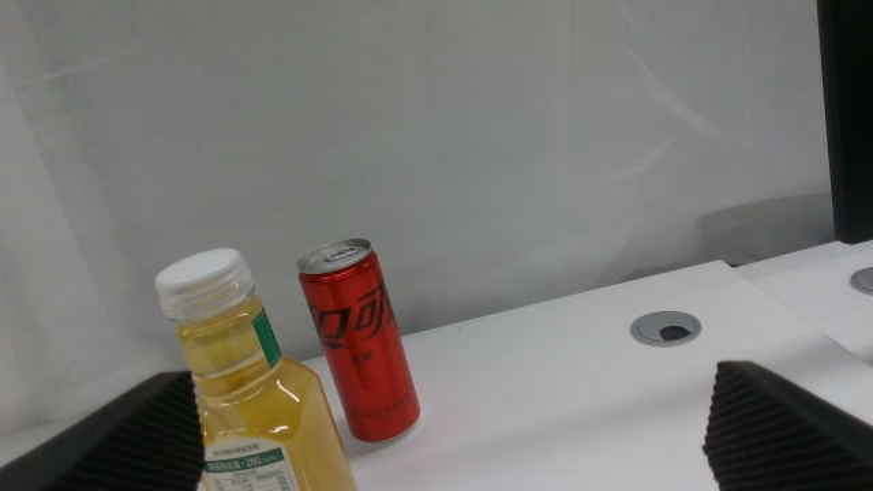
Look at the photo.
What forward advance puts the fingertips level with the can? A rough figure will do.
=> 11 inches
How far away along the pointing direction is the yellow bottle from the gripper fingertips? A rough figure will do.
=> 6 inches
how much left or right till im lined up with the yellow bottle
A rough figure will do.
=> 4 inches left
